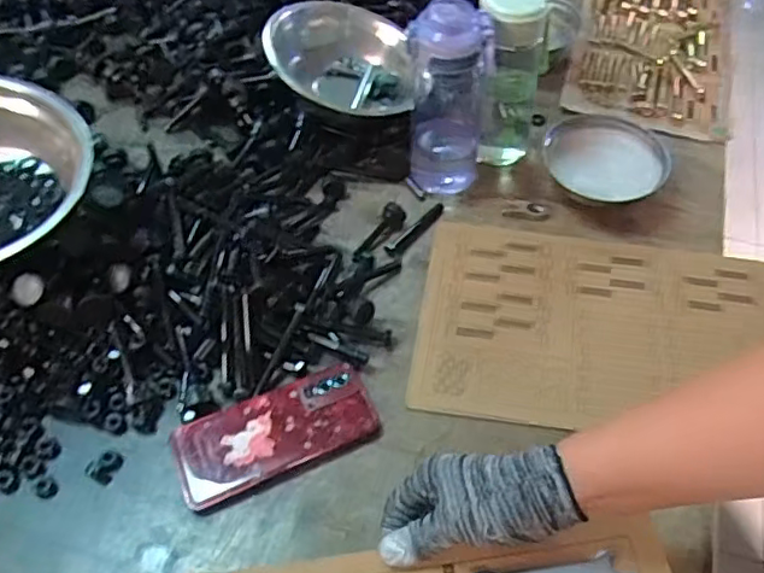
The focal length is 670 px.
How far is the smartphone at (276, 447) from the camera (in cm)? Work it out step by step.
Edges: (178, 472), (367, 389)
Physical size parallel to the image plane ≈ 18.2 cm
Size in pixels = √((367 - 178)² + (472 - 389)²) = 206 px
Distance from the camera = focal length · physical size / size in pixels = 670 · 18.2 / 206 = 59.2 cm
